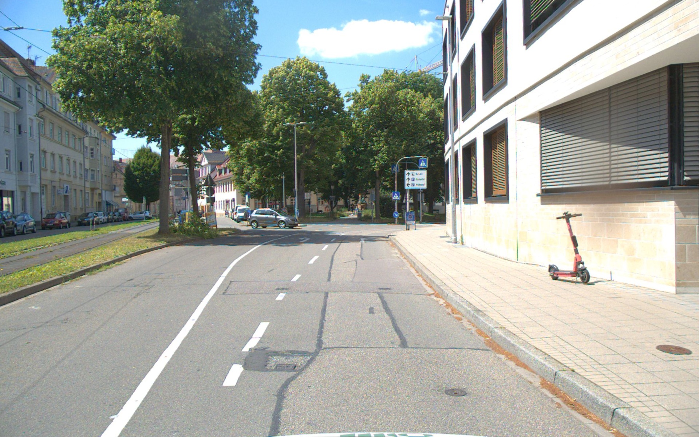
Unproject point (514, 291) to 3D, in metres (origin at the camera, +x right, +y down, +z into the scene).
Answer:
(2.64, 1.21, 9.74)

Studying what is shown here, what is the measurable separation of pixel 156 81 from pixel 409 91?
128 feet

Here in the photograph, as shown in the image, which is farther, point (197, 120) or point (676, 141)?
point (197, 120)

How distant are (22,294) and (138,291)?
205cm

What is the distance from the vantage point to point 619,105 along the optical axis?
411 inches

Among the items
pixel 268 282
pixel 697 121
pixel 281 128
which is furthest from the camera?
pixel 281 128

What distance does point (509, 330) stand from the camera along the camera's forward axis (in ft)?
23.1

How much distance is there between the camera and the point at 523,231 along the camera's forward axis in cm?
1447

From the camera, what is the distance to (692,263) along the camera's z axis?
893 cm

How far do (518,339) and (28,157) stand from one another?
58362 mm

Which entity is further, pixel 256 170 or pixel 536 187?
pixel 256 170

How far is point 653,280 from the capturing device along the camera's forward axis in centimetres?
958

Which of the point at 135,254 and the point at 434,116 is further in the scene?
the point at 434,116

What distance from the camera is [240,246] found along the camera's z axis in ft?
82.7

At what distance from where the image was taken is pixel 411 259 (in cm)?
1783

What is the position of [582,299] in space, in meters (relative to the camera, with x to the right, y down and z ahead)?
(3.26, 1.15, 8.44)

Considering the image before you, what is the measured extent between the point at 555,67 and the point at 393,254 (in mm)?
10107

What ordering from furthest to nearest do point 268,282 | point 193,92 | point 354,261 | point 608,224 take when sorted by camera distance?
point 193,92, point 354,261, point 268,282, point 608,224

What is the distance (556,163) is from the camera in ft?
42.1

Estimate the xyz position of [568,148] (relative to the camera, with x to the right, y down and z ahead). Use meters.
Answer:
(4.39, -1.31, 12.10)

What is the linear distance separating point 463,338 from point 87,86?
23558 mm

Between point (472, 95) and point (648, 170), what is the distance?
12.5 m

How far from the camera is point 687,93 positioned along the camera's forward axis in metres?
8.93
